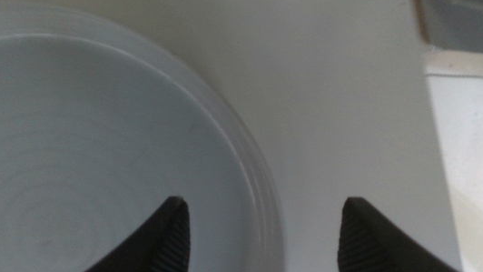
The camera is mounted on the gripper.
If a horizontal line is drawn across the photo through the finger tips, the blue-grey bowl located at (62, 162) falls above it.
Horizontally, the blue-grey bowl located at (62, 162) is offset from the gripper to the left.
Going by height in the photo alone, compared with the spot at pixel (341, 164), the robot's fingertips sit lower.
